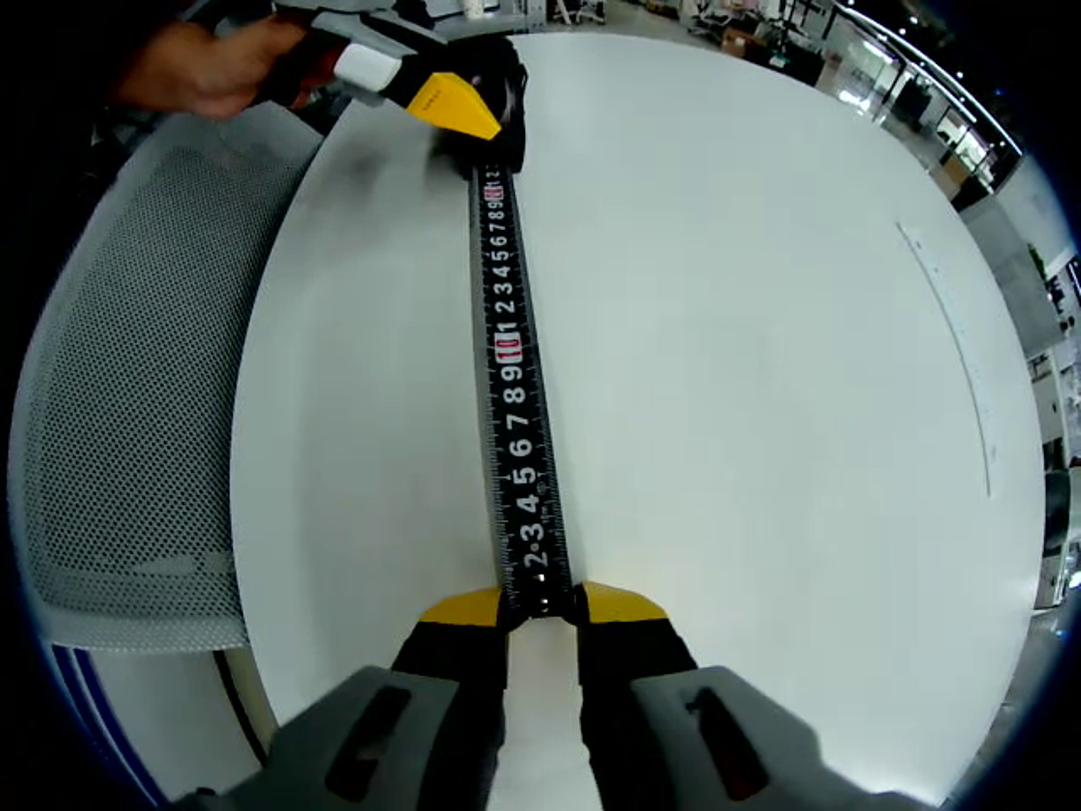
- I'm curious how wide the black tape measure is.
- It measures about 2.2 cm.
